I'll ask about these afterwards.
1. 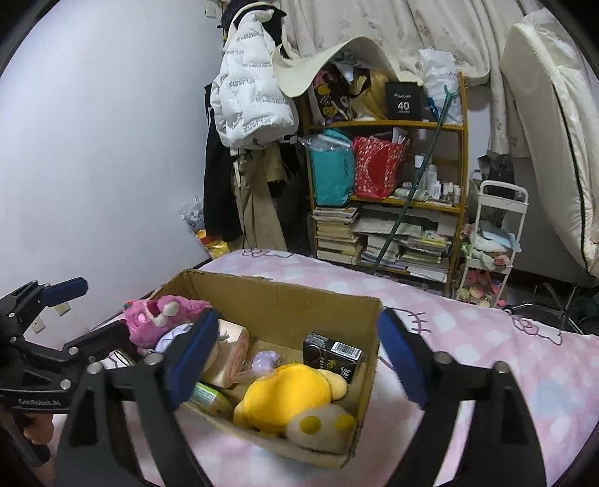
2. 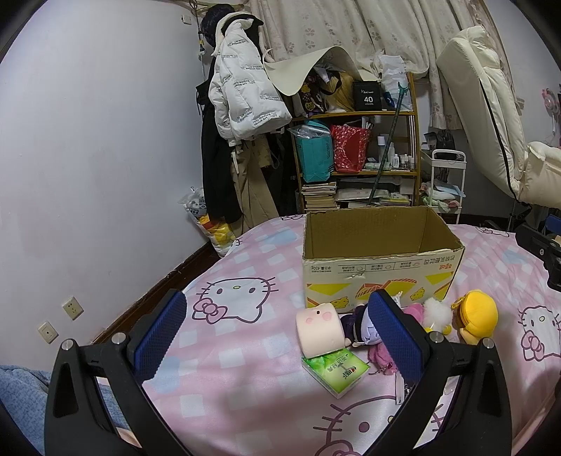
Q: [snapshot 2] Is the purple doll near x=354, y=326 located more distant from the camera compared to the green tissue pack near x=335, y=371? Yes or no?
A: yes
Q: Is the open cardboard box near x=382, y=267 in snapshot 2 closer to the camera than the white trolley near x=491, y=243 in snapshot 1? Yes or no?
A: yes
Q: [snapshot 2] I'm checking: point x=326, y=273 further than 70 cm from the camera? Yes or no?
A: no
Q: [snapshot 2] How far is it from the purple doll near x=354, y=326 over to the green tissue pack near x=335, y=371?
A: 6.5 cm
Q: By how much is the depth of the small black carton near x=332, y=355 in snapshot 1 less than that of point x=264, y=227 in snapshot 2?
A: 45.0 cm
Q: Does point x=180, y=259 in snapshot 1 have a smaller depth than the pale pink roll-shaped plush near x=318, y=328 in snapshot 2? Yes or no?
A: no
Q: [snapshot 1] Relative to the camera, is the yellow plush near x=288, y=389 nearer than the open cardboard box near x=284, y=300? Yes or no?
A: yes
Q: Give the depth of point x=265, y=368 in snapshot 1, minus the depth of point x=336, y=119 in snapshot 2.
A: -79.8 cm
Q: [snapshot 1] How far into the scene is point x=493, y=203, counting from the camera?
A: 52.6 cm
